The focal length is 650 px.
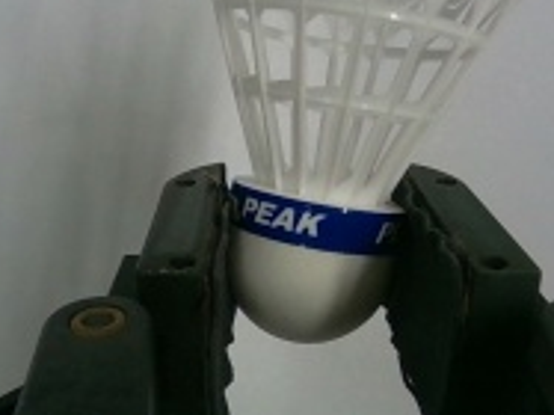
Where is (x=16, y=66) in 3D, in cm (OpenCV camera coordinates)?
(-7.7, -4.2, 18.6)

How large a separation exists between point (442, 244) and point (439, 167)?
139 millimetres

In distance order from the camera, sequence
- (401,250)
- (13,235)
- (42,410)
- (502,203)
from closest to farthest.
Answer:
(42,410)
(401,250)
(13,235)
(502,203)

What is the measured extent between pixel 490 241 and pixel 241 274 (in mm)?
36

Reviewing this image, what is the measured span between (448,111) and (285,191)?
5.57 inches

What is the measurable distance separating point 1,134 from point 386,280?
0.14m

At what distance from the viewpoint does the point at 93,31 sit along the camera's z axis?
0.625 ft

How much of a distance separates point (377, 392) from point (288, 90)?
150mm

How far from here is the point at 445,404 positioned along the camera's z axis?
7.1 cm

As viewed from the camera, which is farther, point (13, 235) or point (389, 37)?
point (13, 235)

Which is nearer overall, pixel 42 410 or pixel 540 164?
pixel 42 410

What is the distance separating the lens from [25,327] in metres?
0.18

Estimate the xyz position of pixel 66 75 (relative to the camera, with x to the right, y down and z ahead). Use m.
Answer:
(-0.063, -0.039, 0.188)

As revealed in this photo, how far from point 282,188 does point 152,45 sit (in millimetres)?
127

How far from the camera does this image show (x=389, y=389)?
0.665ft

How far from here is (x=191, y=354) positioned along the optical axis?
75mm

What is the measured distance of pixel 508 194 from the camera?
0.697 feet

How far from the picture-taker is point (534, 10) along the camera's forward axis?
0.709ft

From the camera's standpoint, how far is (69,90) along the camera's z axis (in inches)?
7.42

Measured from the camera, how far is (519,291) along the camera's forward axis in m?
0.07

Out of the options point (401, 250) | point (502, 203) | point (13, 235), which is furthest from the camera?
point (502, 203)

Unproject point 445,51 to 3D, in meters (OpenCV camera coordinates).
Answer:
(0.019, -0.017, 0.072)
